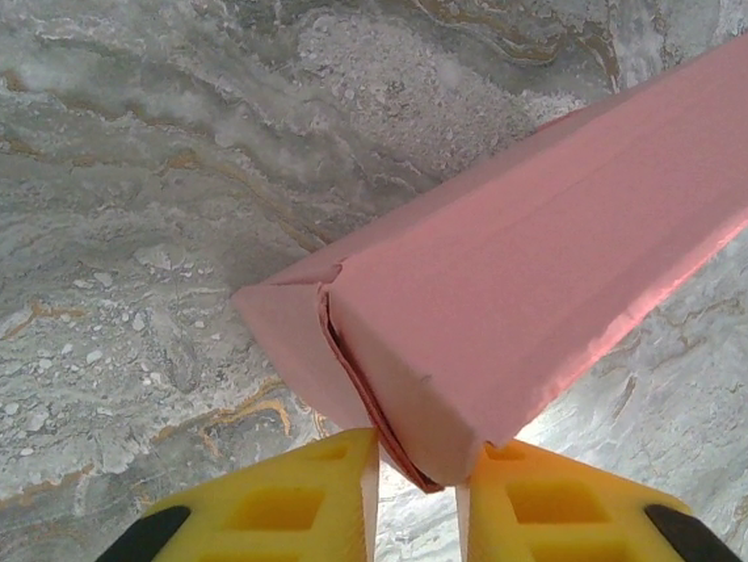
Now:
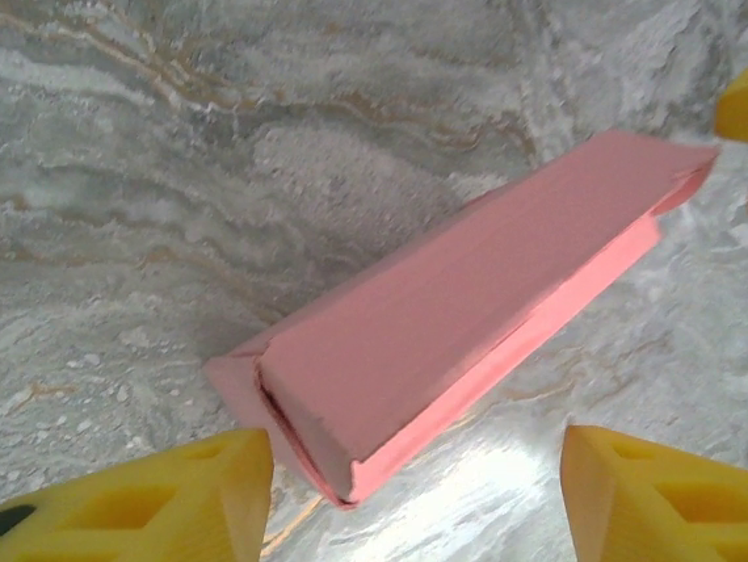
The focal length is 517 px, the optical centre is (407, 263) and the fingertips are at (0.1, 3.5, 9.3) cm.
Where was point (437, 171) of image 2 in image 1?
[508, 86]
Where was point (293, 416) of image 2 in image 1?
[372, 367]
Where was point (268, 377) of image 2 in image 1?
[339, 312]
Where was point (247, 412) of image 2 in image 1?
[291, 355]
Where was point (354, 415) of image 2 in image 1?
[476, 376]
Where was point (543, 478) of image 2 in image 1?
[598, 443]
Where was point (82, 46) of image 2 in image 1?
out of view
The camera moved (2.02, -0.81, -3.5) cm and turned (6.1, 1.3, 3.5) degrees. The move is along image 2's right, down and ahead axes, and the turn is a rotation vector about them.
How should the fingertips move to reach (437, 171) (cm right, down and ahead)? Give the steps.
Match in image 1: (508, 86)
Lens distortion: small
Corrected for the turn = (508, 86) rotated by (-6.1, -1.3, -3.5) degrees = (484, 141)
Parallax in x = 484 - 437 = 47 px
Pixels from centre = 484 - 407 = 77 px
Depth = (focal length * move right - pixels from centre * move ahead) / parallax = (517 * 2.02 - 77 * (-3.5)) / 47 = (1044.34 - (-269.5)) / 47 = 1313.84 / 47 = 28.0 cm
Right of the camera = (x - centre x) * depth / focal length = (437 - 407) * 28.0 / 517 = 1.6 cm
Down from the camera = (y - centre y) * depth / focal length = (171 - 263) * 28.0 / 517 = -5.0 cm
From the fingertips = (right, down, depth) - fingertips = (1.6, -5.0, 28.0) - (0.1, 3.5, 9.3) = (1.5, -8.5, 18.7) cm
Would the fingertips close on that exact spot? no
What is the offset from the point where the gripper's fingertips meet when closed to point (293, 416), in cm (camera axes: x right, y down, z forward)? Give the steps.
Match in image 1: (372, 367)
Lens distortion: small
Corrected for the turn = (372, 367) rotated by (-6.1, -1.3, -3.5) degrees = (367, 428)
Parallax in x = 367 - 293 = 74 px
Pixels from centre = 367 - 407 = -40 px
Depth = (focal length * move right - pixels from centre * move ahead) / parallax = (517 * 2.02 - (-40) * (-3.5)) / 74 = (1044.34 - 140) / 74 = 904.34 / 74 = 12.2 cm
Right of the camera = (x - centre x) * depth / focal length = (293 - 407) * 12.2 / 517 = -2.7 cm
Down from the camera = (y - centre y) * depth / focal length = (416 - 263) * 12.2 / 517 = 3.6 cm
From the fingertips = (right, down, depth) - fingertips = (-2.7, 3.6, 12.2) - (0.1, 3.5, 9.3) = (-2.8, 0.1, 2.9) cm
Would the fingertips close on that exact spot? no
